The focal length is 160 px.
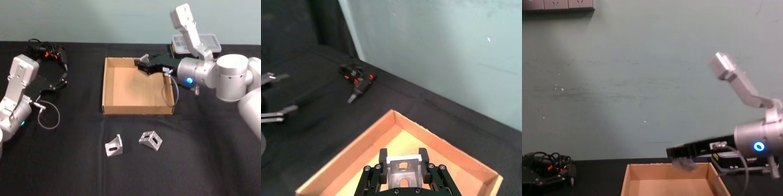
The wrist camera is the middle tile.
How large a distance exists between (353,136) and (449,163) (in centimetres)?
18.8

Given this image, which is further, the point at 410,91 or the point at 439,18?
the point at 439,18

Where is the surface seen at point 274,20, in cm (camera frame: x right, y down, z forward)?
(-47.9, -31.7, 65.1)

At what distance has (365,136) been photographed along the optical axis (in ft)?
0.937

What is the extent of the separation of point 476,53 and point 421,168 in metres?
0.527

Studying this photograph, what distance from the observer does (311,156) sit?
1.006 feet

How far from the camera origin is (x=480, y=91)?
0.612 m

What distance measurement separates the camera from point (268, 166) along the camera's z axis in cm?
30.0

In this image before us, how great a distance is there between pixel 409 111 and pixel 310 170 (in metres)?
0.224

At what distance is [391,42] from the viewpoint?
2.692ft

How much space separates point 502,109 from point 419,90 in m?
0.393

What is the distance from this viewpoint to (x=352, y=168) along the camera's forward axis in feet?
0.914

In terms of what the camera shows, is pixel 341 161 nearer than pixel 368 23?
Yes

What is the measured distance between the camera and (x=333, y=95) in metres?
0.436

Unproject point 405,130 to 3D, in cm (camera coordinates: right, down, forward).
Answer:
(2.8, 6.5, 32.5)

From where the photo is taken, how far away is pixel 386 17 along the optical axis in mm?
755

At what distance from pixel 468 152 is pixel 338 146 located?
0.798 ft

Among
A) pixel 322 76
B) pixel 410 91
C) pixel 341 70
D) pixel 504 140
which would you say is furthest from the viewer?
pixel 322 76

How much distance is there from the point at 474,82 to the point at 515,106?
0.155 m

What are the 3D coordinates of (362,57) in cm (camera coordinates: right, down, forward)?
(-19.5, -28.1, 110.1)

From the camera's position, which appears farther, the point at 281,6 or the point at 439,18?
the point at 281,6

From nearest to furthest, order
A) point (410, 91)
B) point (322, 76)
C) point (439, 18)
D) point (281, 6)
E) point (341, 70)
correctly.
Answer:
point (410, 91)
point (341, 70)
point (322, 76)
point (439, 18)
point (281, 6)

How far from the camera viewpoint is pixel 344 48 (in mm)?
935
